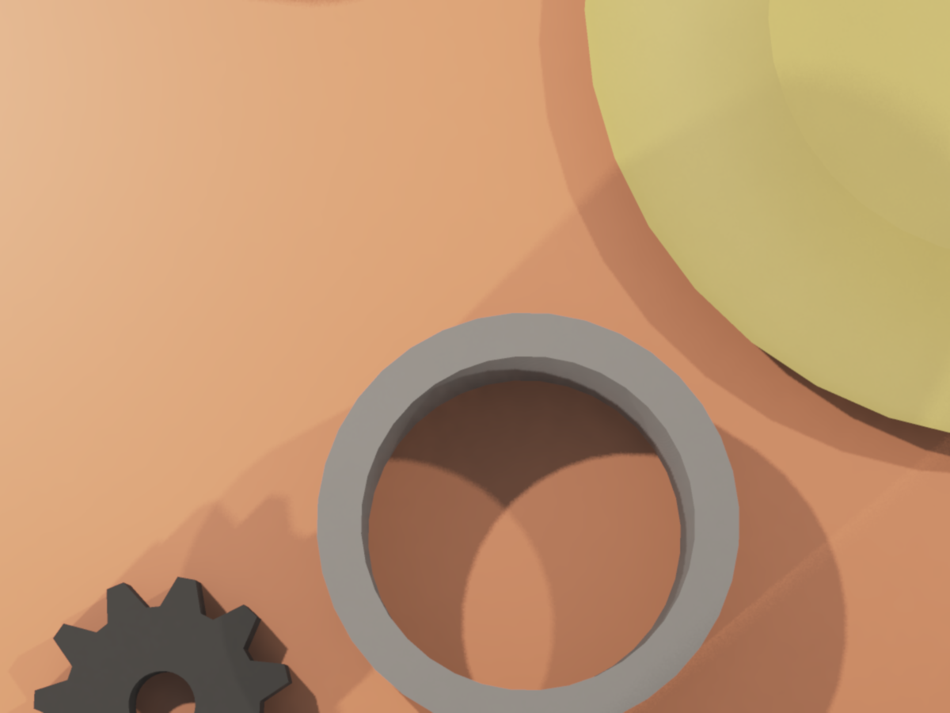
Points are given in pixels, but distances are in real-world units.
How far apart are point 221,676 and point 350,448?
0.223 ft

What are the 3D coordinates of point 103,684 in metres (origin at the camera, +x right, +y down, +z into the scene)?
(-0.088, 0.078, 0.711)

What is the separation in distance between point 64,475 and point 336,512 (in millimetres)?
85

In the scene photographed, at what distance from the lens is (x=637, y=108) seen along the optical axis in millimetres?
729

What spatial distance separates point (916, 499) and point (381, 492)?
0.427 feet

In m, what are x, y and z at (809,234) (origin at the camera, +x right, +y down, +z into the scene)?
(0.081, -0.030, 0.731)

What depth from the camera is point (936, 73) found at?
0.742 m

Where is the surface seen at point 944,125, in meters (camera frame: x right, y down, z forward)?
(0.115, -0.057, 0.740)

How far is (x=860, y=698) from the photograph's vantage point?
2.385ft

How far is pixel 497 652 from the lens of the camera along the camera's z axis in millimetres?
728

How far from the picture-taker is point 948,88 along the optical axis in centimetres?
74.1

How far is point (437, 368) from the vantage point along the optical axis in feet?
2.258

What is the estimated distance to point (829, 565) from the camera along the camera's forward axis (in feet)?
2.398

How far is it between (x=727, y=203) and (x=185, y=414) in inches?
5.58

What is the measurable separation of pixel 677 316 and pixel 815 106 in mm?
62

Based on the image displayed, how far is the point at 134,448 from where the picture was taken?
0.734 metres

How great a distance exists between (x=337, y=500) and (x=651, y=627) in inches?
3.64

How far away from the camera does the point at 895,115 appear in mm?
740
